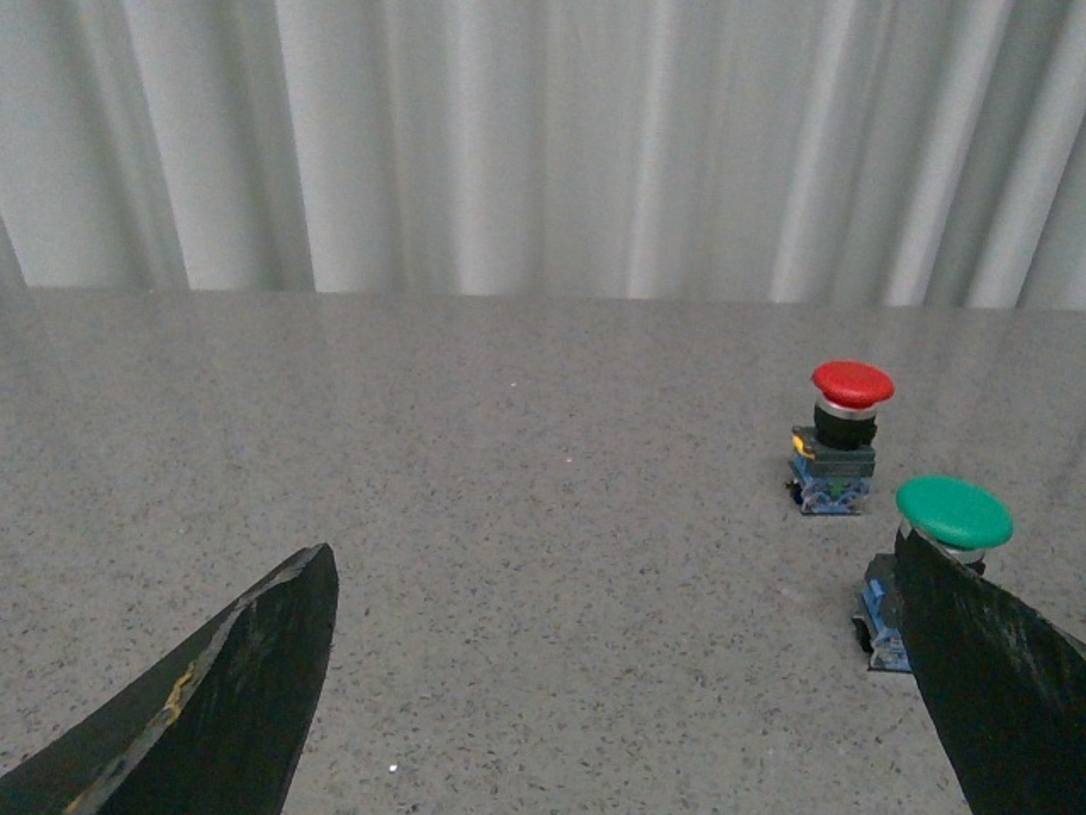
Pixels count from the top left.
If a banner gradually covered the image from the bottom up, which of the red-capped button at column 854, row 386 or the green-capped button at column 959, row 513 would be hidden first?
The green-capped button.
If you scatter-plot the objects' pixel coordinates on matplotlib's default y-up axes without inverting them, which of the red-capped button at column 854, row 386 or the green-capped button at column 959, row 513 is plotted lower?
The red-capped button.
